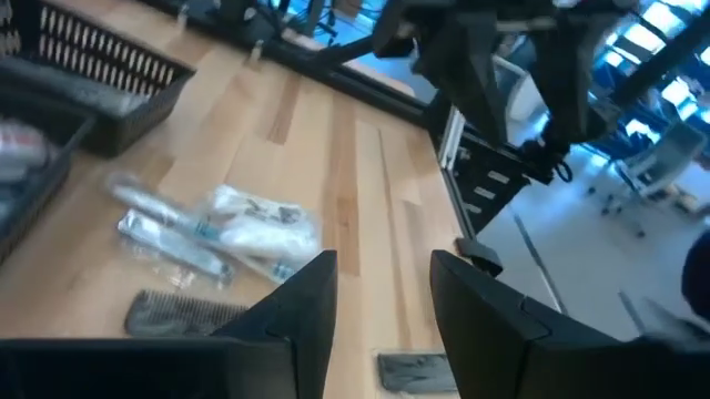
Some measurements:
For this image, determine the depth of the spot at pixel 581,360.
Answer:
4.6 cm.
Does the spot at pixel 295,226 lie farther from the camera than the spot at pixel 348,214?
Answer:
No.
How far would I have to move to get from the spot at pixel 581,360 to the spot at pixel 295,226 in a straight line?
Answer:
23.6 cm.
At what distance from the camera does the spot at pixel 622,239 appear?
Answer:
319.9 cm.
Work out how far the spot at pixel 26,110 is from the camera's viewpoint.
Answer:
22.1 cm.
